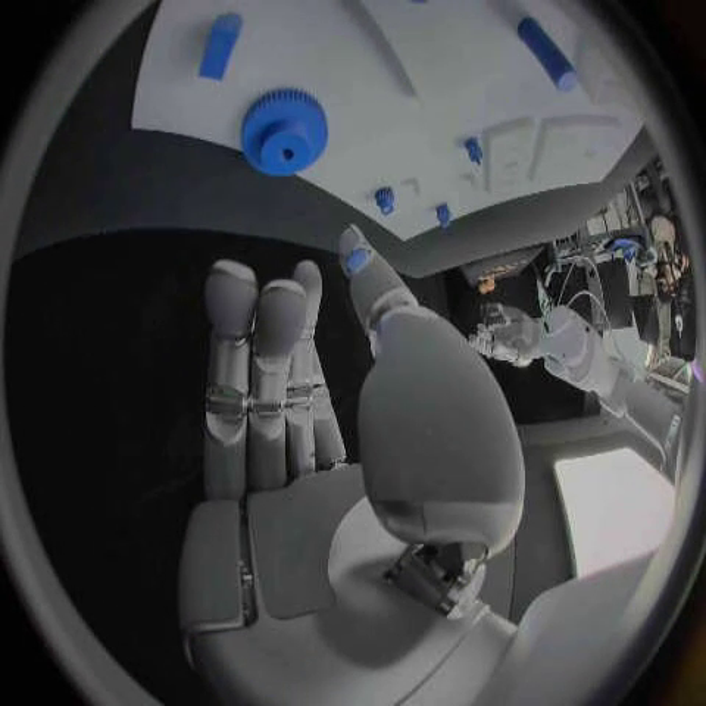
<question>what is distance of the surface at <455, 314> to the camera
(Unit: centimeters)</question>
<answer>222.4 centimeters</answer>
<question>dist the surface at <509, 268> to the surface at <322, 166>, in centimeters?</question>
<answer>195.1 centimeters</answer>
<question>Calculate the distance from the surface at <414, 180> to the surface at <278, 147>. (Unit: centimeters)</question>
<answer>15.8 centimeters</answer>
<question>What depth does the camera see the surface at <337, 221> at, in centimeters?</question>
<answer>26.0 centimeters</answer>
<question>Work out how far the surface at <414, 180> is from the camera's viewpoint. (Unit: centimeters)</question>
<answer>18.5 centimeters</answer>
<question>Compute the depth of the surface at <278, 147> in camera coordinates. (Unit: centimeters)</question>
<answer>9.6 centimeters</answer>
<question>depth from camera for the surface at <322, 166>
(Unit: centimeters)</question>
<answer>14.9 centimeters</answer>
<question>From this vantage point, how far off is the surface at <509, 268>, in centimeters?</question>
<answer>135.0 centimeters</answer>
